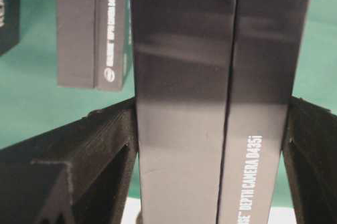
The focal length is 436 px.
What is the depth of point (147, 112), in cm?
13.3
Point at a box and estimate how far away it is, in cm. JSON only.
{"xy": [214, 60], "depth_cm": 12.3}
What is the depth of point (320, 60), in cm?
45.6
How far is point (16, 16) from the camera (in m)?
0.422
